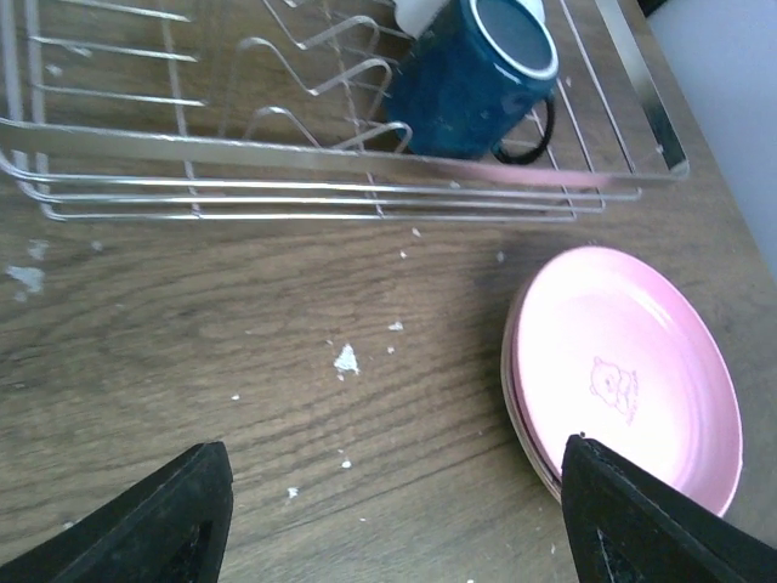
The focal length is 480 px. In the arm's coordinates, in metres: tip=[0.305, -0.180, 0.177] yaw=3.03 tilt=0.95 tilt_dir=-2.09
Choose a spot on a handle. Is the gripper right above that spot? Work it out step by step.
Handle: at (540, 148)
Spot straight below the gripper: (230, 487)
Error right in the image ≈ 0.176 m
Error up in the image ≈ 0.225 m
Image right, in the arm's axes = (cos(yaw), sin(yaw)) = (cos(3.03), sin(3.03)) = (-0.994, 0.111)
Image up, in the arm's axes = (-sin(yaw), cos(yaw)) = (-0.111, -0.994)
Move = error right · image right + error up · image up = 0.176 · (-0.994, 0.111) + 0.225 · (-0.111, -0.994) = (-0.200, -0.204) m
Target = tip + move = (0.305, -0.180) + (-0.200, -0.204) = (0.105, -0.384) m
Length of the move = √((-0.200)² + (-0.204)²) = 0.286 m
Lined up (within 0.02 m)? 0.286 ≥ 0.02, so no
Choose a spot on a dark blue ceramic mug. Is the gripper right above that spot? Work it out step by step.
Dark blue ceramic mug: at (481, 66)
Spot straight below the gripper: (230, 487)
Error right in the image ≈ 0.088 m
Error up in the image ≈ 0.216 m
Image right, in the arm's axes = (cos(yaw), sin(yaw)) = (cos(3.03), sin(3.03)) = (-0.994, 0.111)
Image up, in the arm's axes = (-sin(yaw), cos(yaw)) = (-0.111, -0.994)
Move = error right · image right + error up · image up = 0.088 · (-0.994, 0.111) + 0.216 · (-0.111, -0.994) = (-0.111, -0.205) m
Target = tip + move = (0.305, -0.180) + (-0.111, -0.205) = (0.194, -0.385) m
Length of the move = √((-0.111)² + (-0.205)²) = 0.233 m
Lined up (within 0.02 m)? 0.233 ≥ 0.02, so no
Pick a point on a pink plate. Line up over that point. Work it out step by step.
Pink plate: at (619, 363)
Spot straight below the gripper: (230, 487)
Error right in the image ≈ 0.264 m
Error up in the image ≈ 0.085 m
Image right, in the arm's axes = (cos(yaw), sin(yaw)) = (cos(3.03), sin(3.03)) = (-0.994, 0.111)
Image up, in the arm's axes = (-sin(yaw), cos(yaw)) = (-0.111, -0.994)
Move = error right · image right + error up · image up = 0.264 · (-0.994, 0.111) + 0.085 · (-0.111, -0.994) = (-0.272, -0.055) m
Target = tip + move = (0.305, -0.180) + (-0.272, -0.055) = (0.033, -0.235) m
Length of the move = √((-0.272)² + (-0.055)²) = 0.278 m
Lined up to begin with (within 0.02 m)? 0.278 ≥ 0.02, so no
